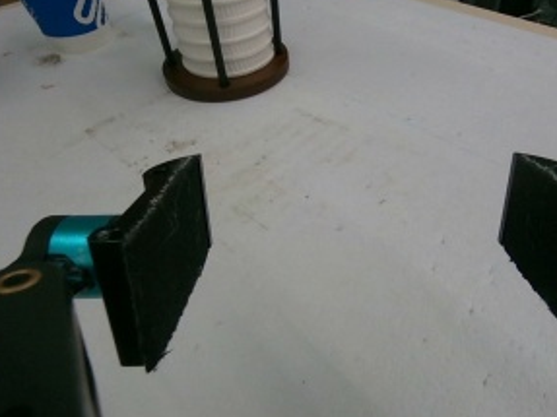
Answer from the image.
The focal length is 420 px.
Prompt: How much larger is the depth of the surface at (348, 177) than that of the surface at (229, 264)?
A. 20 mm
B. 37 mm
Response: B.

Prompt: How much larger is the depth of the surface at (12, 128) than that of the surface at (119, 187)?
A. 61 mm
B. 38 mm
Response: A.

Prompt: How much larger is the depth of the surface at (503, 2) than that of the surface at (445, 127)?
A. 526 mm
B. 1109 mm
C. 249 mm
Response: B.

Prompt: What's the distance from my viewpoint to the surface at (544, 136)?
A. 135 mm
B. 539 mm
C. 270 mm
D. 1077 mm
Response: C.

Prompt: In the actual world, the surface at (445, 127) is how far from the surface at (12, 128)?
A. 616 mm
B. 1178 mm
C. 168 mm
D. 322 mm
Response: D.

Prompt: How far do you reckon the surface at (503, 2) is from the surface at (119, 187)?
A. 2508 mm
B. 3932 mm
C. 1600 mm
Response: C.

Prompt: Compute the norm of the vector from the surface at (348, 177) to the surface at (544, 136).
A. 141 mm
B. 52 mm
C. 86 mm
Response: A.

